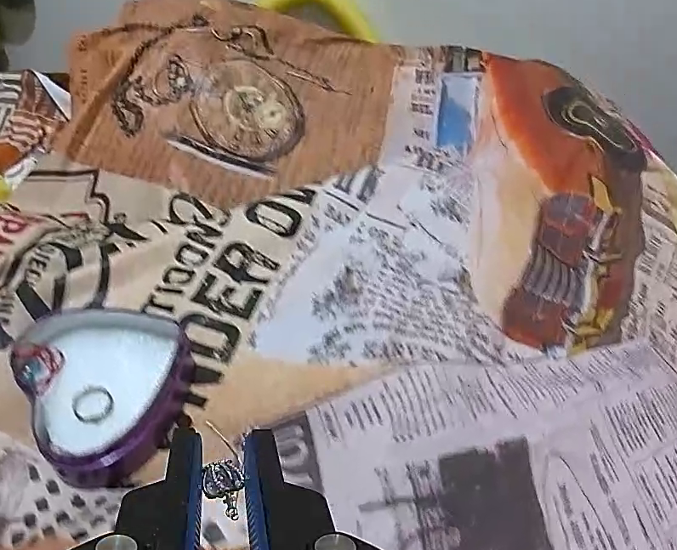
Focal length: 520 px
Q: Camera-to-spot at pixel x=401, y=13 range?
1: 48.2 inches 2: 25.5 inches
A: 1
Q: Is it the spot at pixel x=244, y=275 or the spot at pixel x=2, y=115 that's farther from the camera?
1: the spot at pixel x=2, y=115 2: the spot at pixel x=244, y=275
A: 1
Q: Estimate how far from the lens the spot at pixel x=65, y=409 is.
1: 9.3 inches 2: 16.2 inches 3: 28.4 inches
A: 1
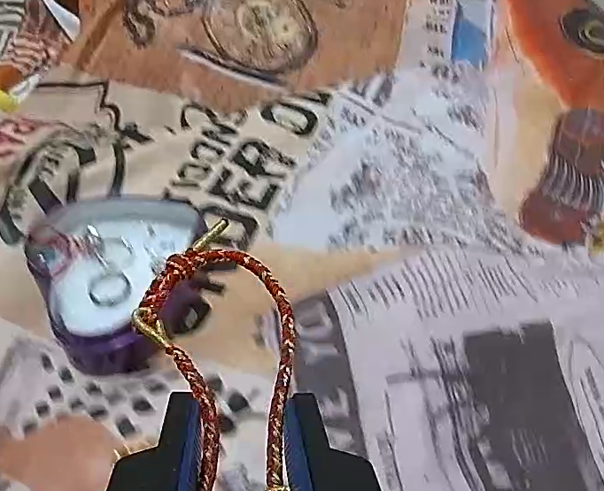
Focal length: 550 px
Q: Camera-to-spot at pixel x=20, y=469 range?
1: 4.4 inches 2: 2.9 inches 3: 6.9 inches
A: 3
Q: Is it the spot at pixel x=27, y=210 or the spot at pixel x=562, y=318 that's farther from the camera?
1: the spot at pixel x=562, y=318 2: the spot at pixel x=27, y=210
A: 2
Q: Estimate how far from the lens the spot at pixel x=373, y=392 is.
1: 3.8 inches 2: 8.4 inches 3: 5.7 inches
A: 2
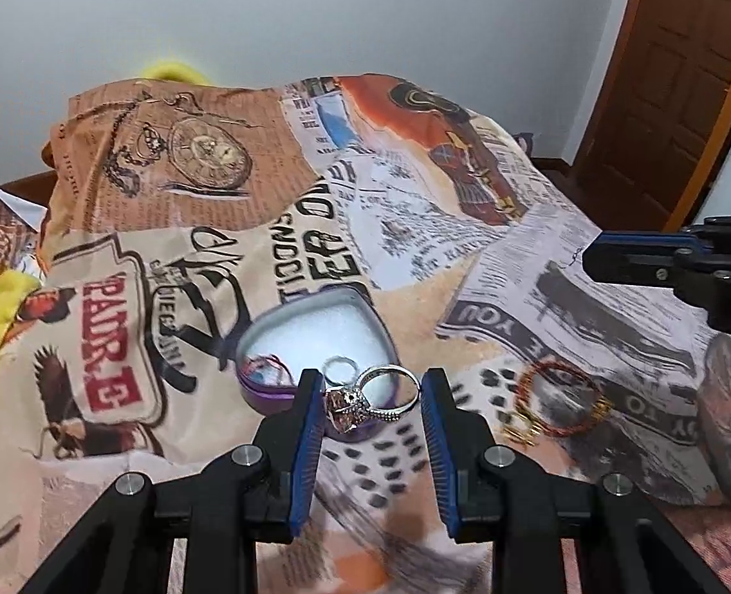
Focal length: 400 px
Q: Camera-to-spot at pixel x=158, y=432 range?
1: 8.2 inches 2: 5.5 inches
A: 1
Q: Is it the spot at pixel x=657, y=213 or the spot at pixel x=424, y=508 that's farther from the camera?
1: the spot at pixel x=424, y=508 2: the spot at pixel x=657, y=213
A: 2
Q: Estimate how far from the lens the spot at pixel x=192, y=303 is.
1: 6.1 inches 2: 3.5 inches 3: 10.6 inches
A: 3
